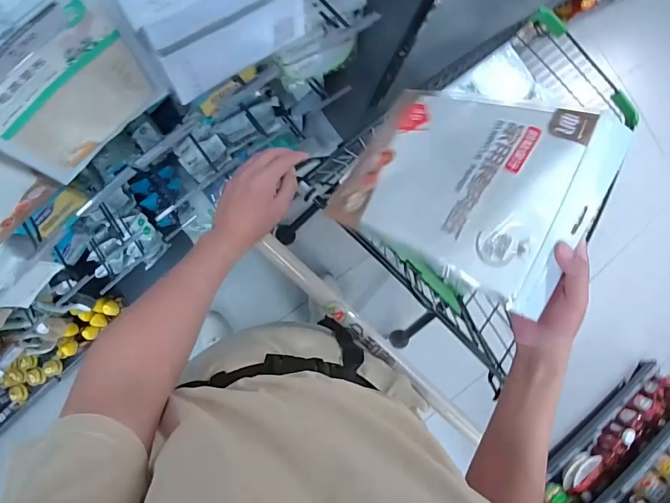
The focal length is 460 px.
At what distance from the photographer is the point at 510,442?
40.0 cm

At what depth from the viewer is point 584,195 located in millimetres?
352

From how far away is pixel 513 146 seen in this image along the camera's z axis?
0.392 meters

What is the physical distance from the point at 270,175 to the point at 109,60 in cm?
23.7

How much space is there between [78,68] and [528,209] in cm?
44.0

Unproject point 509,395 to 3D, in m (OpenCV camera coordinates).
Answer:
(0.178, 0.143, 0.422)

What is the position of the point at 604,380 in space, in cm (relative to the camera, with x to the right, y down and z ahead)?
(116.1, 51.9, 165.0)

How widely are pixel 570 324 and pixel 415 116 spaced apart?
0.920 ft

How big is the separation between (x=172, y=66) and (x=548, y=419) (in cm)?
53.7

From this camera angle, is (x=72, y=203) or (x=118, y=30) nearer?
(x=118, y=30)

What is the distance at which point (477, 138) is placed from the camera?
423 mm

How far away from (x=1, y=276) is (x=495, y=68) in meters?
1.142

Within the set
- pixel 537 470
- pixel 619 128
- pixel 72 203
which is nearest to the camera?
pixel 619 128

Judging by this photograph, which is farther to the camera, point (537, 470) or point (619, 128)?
point (537, 470)

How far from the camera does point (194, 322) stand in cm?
43.1

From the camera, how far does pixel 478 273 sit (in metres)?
0.378

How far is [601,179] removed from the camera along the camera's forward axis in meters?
0.351

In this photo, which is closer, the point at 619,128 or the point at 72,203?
the point at 619,128

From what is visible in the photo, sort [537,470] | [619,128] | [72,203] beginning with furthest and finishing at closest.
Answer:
[72,203]
[537,470]
[619,128]

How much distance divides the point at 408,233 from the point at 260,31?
0.286 meters

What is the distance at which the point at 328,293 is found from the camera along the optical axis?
61.5cm

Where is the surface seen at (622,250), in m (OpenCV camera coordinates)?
(1.250, -0.038, 1.706)

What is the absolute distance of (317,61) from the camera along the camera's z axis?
2.627ft
